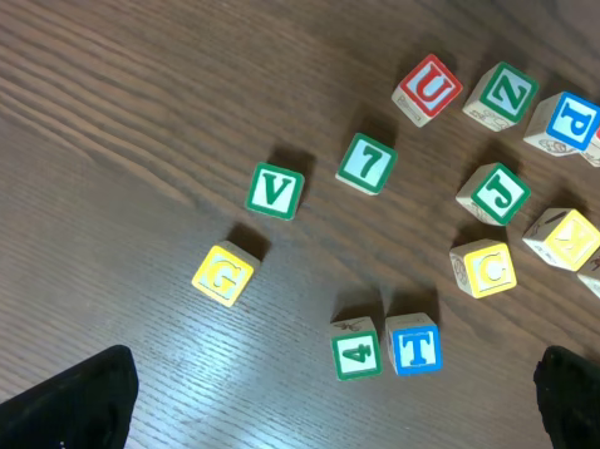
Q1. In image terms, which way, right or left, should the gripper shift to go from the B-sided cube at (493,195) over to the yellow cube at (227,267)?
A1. left

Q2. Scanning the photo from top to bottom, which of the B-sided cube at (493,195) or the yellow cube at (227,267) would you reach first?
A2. the B-sided cube

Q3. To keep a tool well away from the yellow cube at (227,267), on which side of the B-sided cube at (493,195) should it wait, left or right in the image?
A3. right

